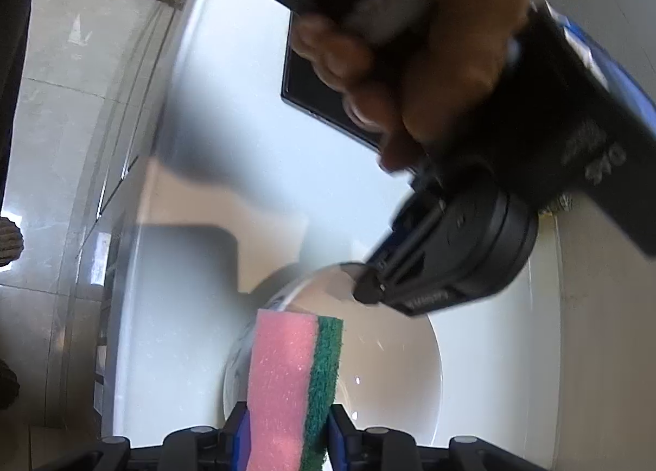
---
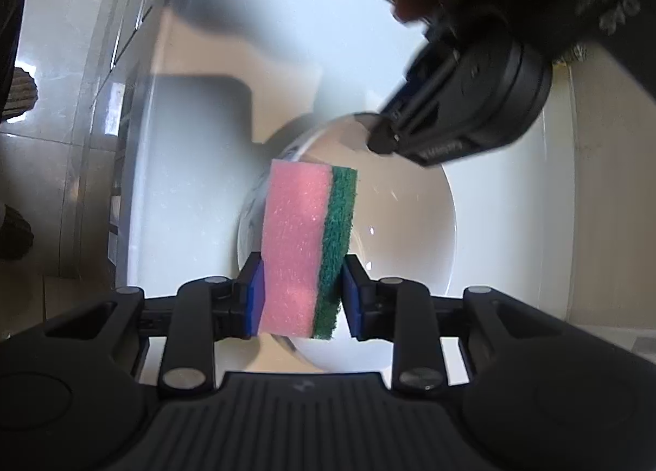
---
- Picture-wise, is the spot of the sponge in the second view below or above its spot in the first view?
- Above.
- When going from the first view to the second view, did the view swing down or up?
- Down.
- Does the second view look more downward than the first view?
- Yes.
